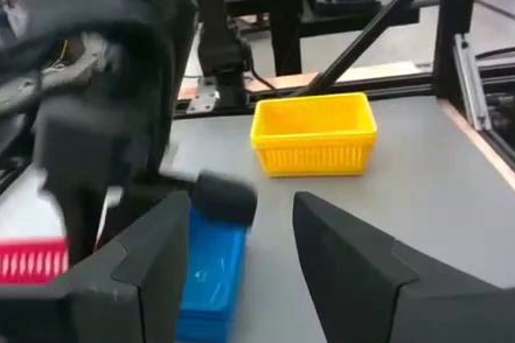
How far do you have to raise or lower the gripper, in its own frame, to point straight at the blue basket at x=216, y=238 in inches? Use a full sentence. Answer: In the wrist camera image, the vertical offset of the blue basket at x=216, y=238 from the gripper's pointing line is 7.8 inches down.
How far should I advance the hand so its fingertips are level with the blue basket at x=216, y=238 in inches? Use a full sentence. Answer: The forward distance from the fingertips along the gripper's axis to the blue basket at x=216, y=238 is 10.8 inches.
